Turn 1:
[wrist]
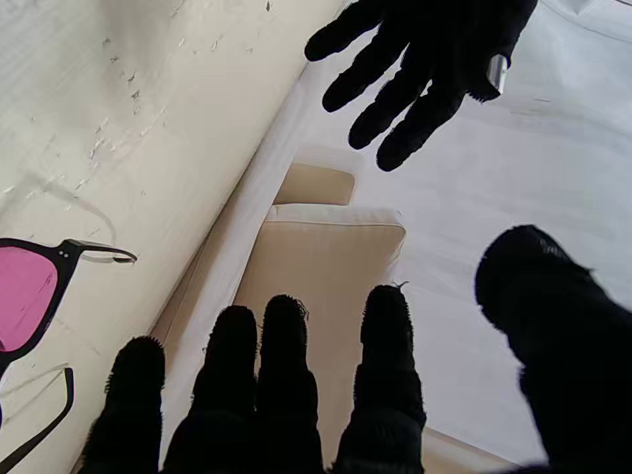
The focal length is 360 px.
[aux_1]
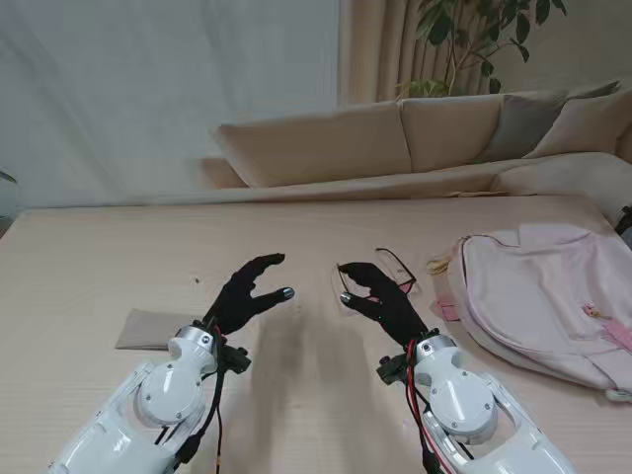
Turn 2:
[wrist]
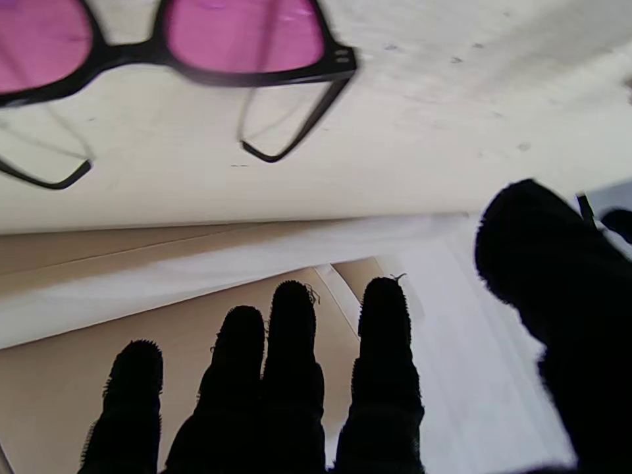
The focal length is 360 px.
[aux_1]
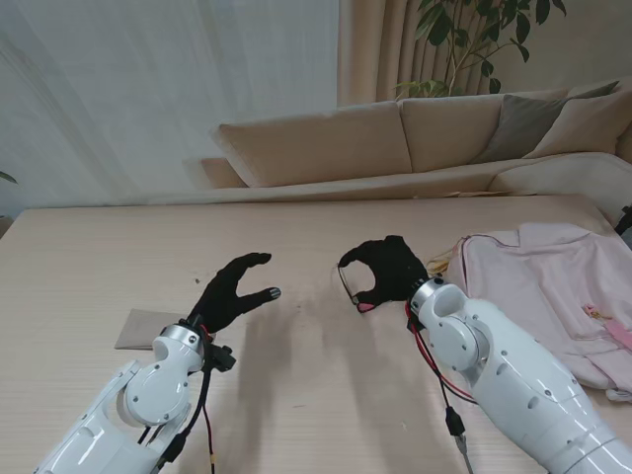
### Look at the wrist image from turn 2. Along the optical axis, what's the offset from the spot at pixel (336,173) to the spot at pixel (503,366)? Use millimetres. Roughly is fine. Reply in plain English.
Behind the spot at pixel (336,173), at a greater camera distance, sits the spot at pixel (503,366), by 300 millimetres.

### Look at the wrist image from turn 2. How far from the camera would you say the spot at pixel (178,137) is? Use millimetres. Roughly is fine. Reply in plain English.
The distance between the lens and the spot at pixel (178,137) is 212 millimetres.

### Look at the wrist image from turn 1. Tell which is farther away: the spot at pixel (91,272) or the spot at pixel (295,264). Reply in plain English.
Seen from the camera, of the spot at pixel (91,272) and the spot at pixel (295,264) the further one is the spot at pixel (295,264).

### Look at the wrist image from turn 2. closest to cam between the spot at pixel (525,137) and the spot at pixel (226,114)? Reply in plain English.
Looking at the spot at pixel (525,137) and the spot at pixel (226,114), the camera sits closer to the spot at pixel (226,114).

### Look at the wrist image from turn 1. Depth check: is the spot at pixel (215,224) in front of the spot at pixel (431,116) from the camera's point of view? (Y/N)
N.

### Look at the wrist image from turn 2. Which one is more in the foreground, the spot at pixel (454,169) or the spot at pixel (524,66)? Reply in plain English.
Depth-wise, of the spot at pixel (454,169) and the spot at pixel (524,66), the nearer is the spot at pixel (524,66).

